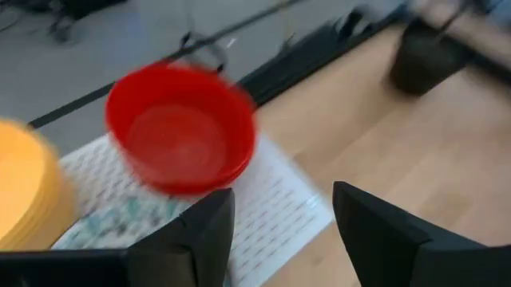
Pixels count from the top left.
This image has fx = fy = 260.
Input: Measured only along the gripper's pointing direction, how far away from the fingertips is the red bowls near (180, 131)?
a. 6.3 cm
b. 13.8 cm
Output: b
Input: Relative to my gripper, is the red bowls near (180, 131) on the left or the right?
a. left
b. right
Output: a
